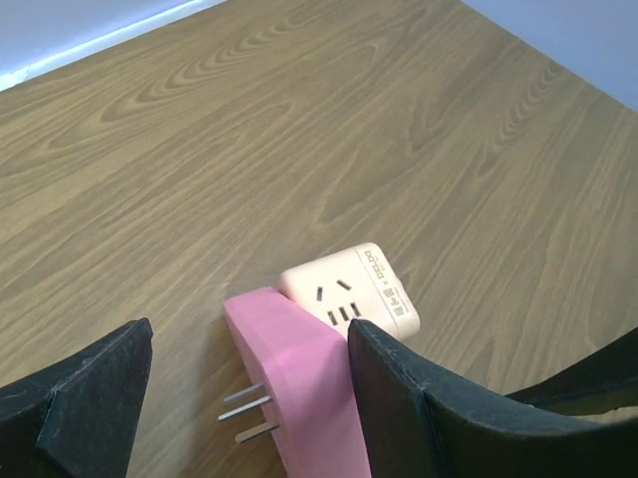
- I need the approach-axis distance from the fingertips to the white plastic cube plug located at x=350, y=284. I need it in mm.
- 64 millimetres.
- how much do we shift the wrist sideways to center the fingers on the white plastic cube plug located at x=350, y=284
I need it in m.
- 0.049 metres right.
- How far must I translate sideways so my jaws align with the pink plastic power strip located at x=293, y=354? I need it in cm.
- 1.5 centimetres right.
